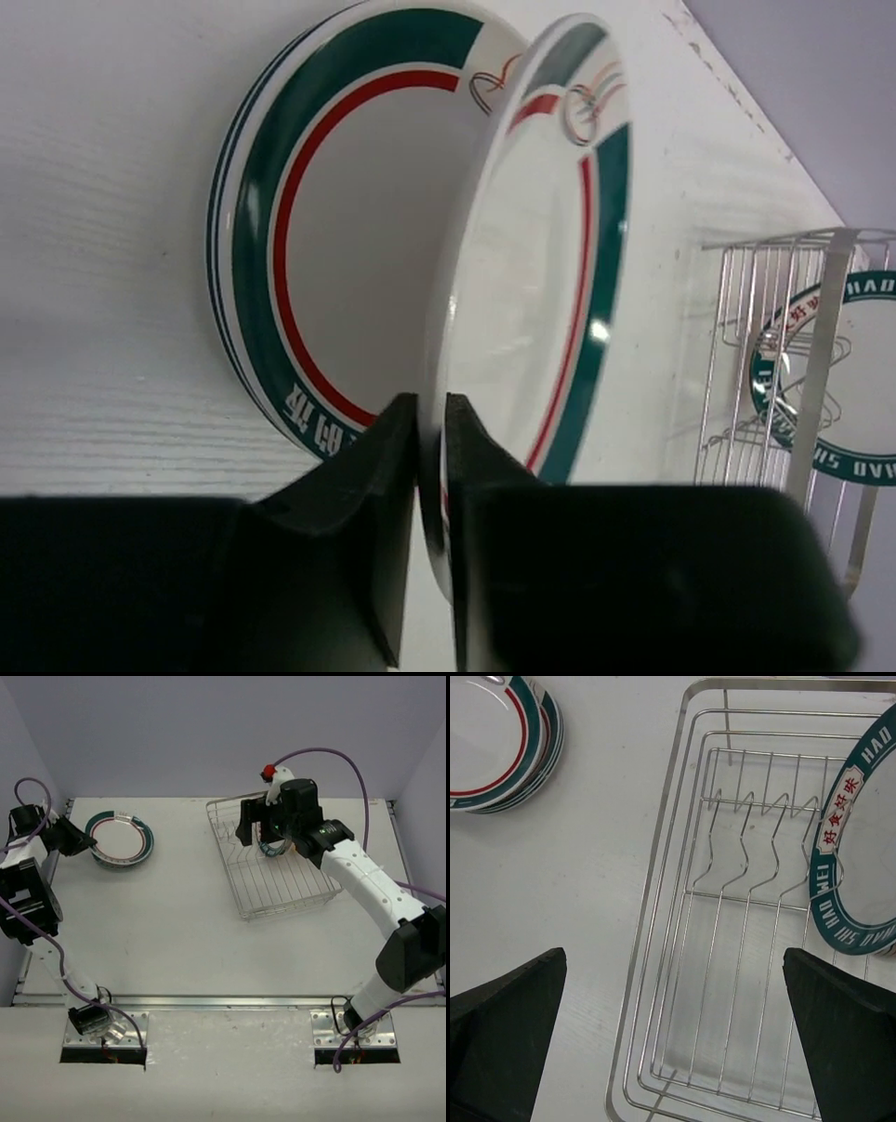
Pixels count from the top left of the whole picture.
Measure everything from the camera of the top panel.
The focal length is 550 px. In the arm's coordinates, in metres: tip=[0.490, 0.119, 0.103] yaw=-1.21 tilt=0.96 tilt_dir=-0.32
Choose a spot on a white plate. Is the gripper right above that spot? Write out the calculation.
White plate: pixel (547, 267)
Where the gripper would land: (304, 360)
Error right in the image: about 0.096 m
Error up in the image: about 0.032 m
Image right, in the arm's axes = (cos(yaw), sin(yaw)) = (cos(-1.21), sin(-1.21)) = (0.353, -0.936)
Image up, in the arm's axes = (-sin(yaw), cos(yaw)) = (0.936, 0.353)
Move = error right * image right + error up * image up = 0.096 * (0.353, -0.936) + 0.032 * (0.936, 0.353) = (0.064, -0.079) m
Goal = tip + move = (0.490, 0.119) + (0.064, -0.079) = (0.554, 0.040) m
Length of the move = sqrt(0.064^2 + (-0.079)^2) = 0.102 m
Lined up (within 0.02 m)? 0.102 >= 0.02, so no
